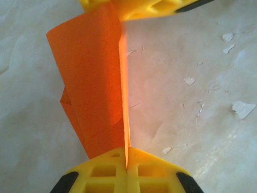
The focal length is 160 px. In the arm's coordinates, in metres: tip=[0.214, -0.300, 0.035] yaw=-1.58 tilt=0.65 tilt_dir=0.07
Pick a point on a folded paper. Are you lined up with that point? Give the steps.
Folded paper: at (93, 80)
Spot straight below the gripper: (129, 150)
Error right in the image ≈ -0.027 m
Error up in the image ≈ 0.053 m
Image right, in the arm's axes = (cos(yaw), sin(yaw)) = (cos(-1.58), sin(-1.58)) = (-0.009, -1.000)
Image up, in the arm's axes = (-sin(yaw), cos(yaw)) = (1.000, -0.009)
Move = error right × image right + error up × image up = -0.027 × (-0.009, -1.000) + 0.053 × (1.000, -0.009) = (0.053, 0.027) m
New position = tip + move = (0.214, -0.300) + (0.053, 0.027) = (0.267, -0.273) m
Distance to move = √(0.053² + 0.027²) = 0.059 m
Lined up (within 0.02 m)? 0.059 ≥ 0.02, so no
